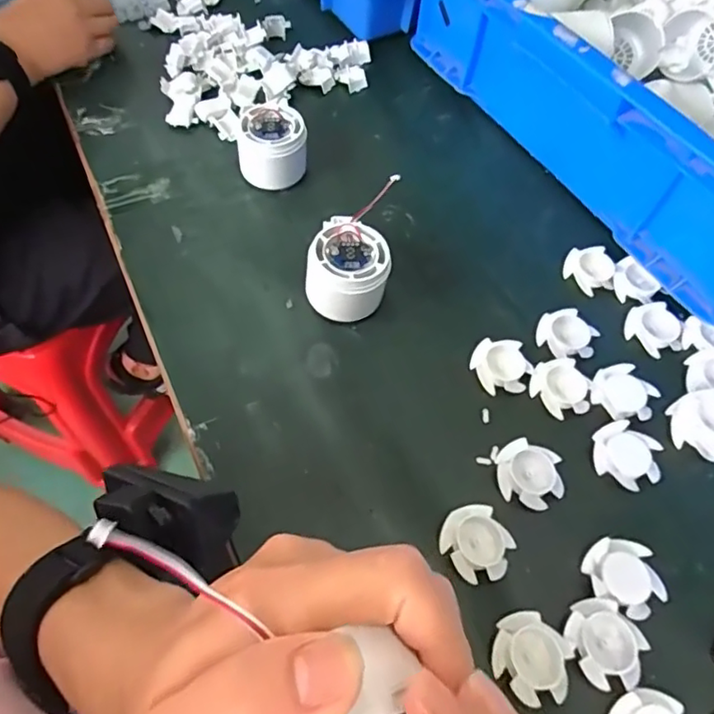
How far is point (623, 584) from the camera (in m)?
0.328
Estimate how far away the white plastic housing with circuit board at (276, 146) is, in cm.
49.7
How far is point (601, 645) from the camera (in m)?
0.306
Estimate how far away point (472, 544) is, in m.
0.331
